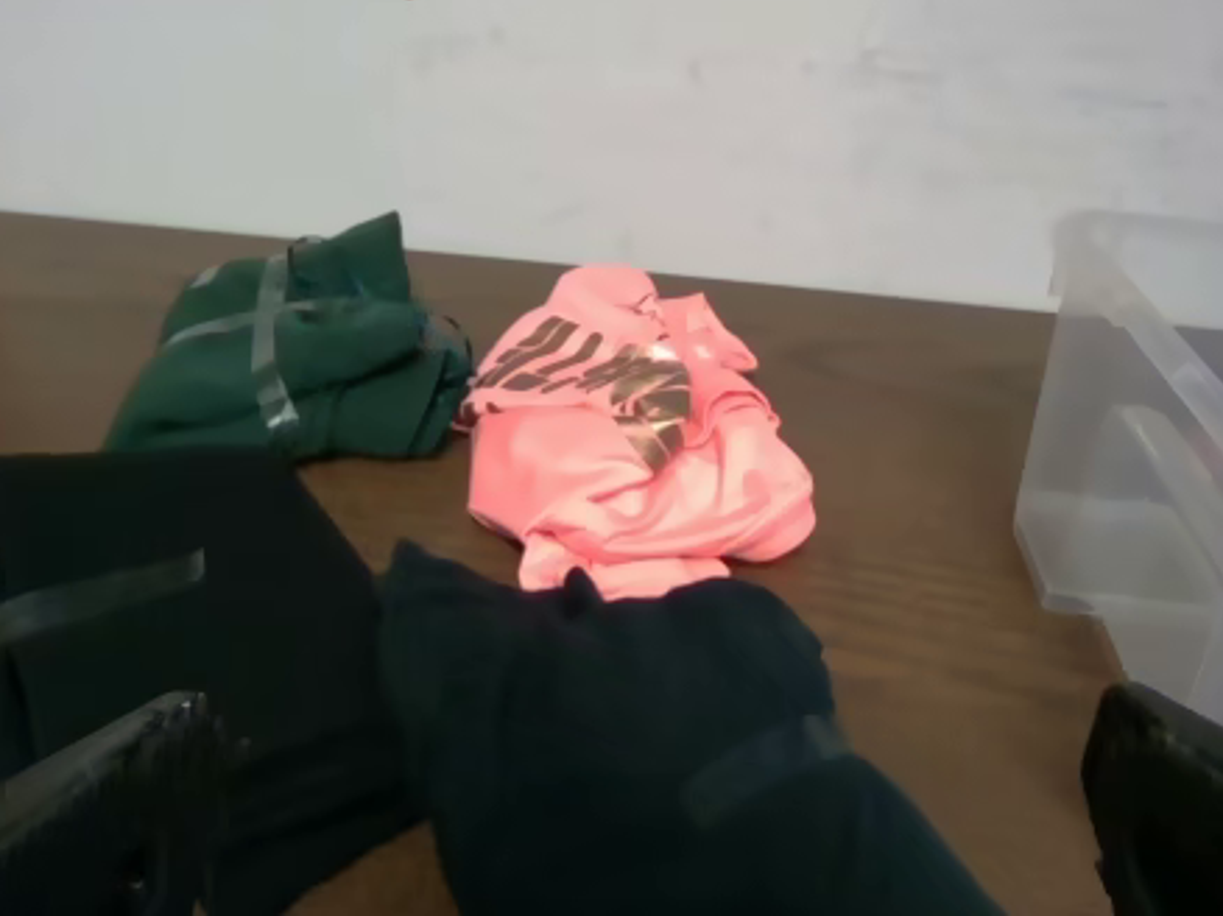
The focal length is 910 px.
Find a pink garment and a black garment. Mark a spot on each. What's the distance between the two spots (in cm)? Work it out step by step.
Pink garment: at (640, 478), depth ≈ 34.3 cm
Black garment: at (188, 529), depth ≈ 30.2 cm
Gap across the image ≈ 15.2 cm
Depth gap = 34.3 − 30.2 = 4.1 cm
Straight-line distance = √(gap across the image² + depth gap²) = √(15.2² + 4.1²) = 15.7 cm
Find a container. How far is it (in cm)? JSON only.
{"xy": [1204, 515], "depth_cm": 24.3}
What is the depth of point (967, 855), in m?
0.265
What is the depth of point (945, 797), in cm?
28.1
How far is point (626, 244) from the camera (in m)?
0.603
